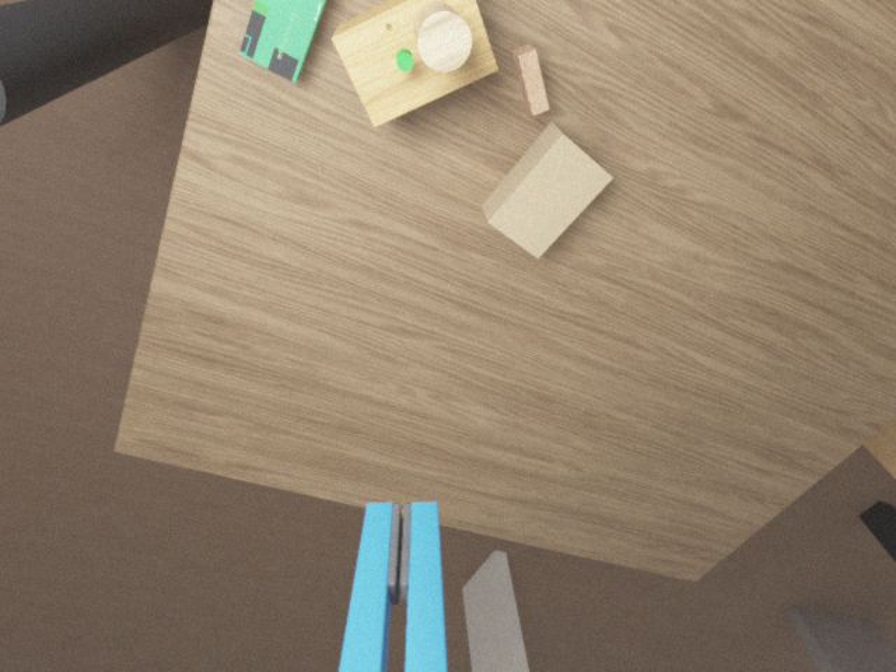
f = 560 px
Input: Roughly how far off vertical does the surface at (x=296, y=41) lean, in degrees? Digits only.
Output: 90
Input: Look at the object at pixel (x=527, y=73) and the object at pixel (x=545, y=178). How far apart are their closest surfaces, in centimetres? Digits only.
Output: 2.1
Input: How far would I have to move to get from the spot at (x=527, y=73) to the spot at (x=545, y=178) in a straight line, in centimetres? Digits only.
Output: 9.4
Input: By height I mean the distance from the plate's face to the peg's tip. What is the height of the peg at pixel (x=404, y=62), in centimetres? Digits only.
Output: 2.1
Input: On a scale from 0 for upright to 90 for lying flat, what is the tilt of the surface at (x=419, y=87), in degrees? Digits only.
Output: 90
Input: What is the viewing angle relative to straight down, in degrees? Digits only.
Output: 36
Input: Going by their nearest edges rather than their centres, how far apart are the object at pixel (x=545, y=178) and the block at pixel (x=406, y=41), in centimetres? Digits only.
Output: 9.1
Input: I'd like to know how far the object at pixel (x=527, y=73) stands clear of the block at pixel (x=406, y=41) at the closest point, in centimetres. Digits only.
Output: 2.4
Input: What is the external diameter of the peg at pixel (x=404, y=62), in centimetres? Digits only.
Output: 1.3
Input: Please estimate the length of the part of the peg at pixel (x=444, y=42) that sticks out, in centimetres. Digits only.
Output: 7.0
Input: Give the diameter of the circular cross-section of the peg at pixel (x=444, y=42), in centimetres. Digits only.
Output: 3.6
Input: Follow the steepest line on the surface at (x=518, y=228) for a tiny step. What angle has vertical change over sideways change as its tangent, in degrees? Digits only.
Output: 0
